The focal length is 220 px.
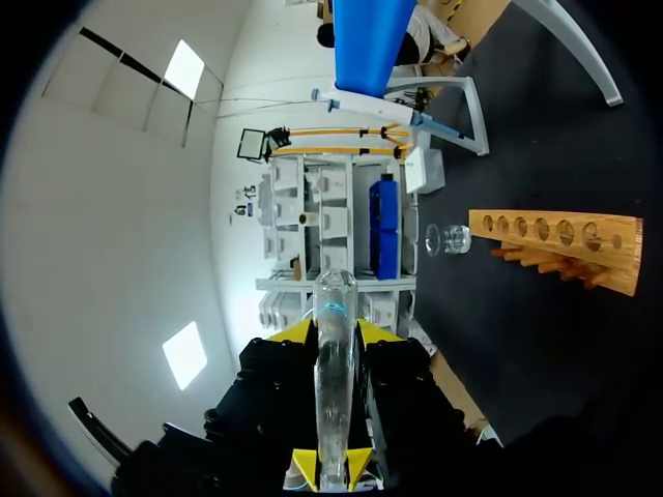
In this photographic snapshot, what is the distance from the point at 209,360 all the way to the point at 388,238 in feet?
8.465

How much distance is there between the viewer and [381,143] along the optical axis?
2.185 metres

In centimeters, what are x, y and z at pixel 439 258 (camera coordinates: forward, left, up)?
(54.2, -28.1, -4.5)

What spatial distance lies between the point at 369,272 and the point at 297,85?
242.9 centimetres

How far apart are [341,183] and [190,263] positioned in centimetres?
181.5

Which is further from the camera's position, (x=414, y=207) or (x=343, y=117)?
(x=343, y=117)

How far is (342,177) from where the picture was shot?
181.6 cm

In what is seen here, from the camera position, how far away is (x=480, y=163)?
32.5 centimetres

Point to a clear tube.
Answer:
(334,300)

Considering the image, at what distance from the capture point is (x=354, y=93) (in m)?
0.251

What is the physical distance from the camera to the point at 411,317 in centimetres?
199.0

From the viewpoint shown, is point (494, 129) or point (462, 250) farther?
point (462, 250)

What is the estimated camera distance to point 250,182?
236.2cm

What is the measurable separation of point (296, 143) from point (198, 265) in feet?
5.885

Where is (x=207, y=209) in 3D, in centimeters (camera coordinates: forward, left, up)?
(236.3, 158.5, 39.6)

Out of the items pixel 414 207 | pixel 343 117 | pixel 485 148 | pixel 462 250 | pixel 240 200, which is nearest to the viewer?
pixel 485 148

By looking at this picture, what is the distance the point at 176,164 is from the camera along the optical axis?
5.544 feet

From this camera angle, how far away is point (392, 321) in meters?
1.838
